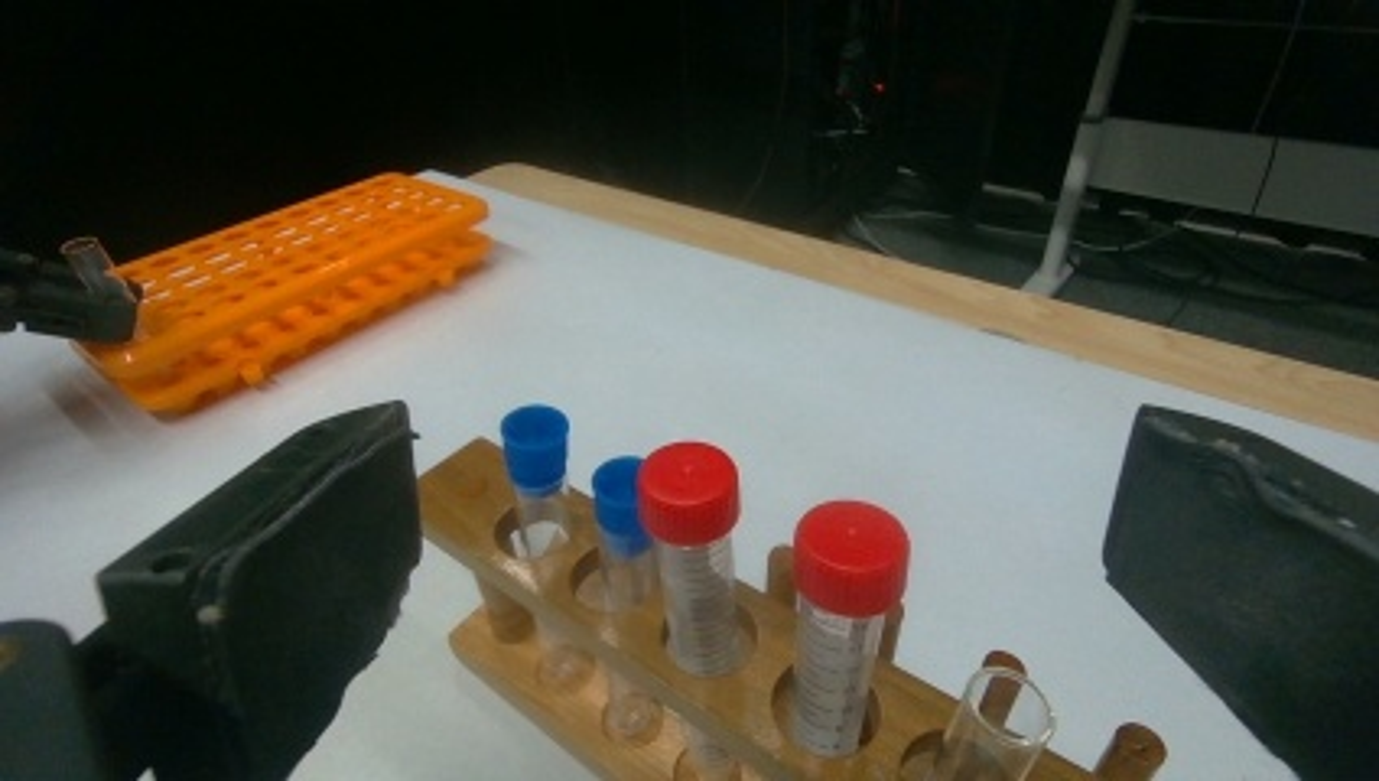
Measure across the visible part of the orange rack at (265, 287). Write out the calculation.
True span ≈ 23.7 cm
Edges: (93, 363), (487, 209)
Apparent span = √((487 - 93)² + (363 - 209)²) = 423 px
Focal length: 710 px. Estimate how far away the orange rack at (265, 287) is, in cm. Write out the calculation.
Distance = focal length × true span / apparent span = 710 × 23.7 / 423 = 39.8 cm
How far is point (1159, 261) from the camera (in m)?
1.75
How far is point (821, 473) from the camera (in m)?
0.33
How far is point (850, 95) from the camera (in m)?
1.98
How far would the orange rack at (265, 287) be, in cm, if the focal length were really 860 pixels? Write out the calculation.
Distance = focal length × true span / apparent span = 860 × 23.7 / 423 = 48.2 cm
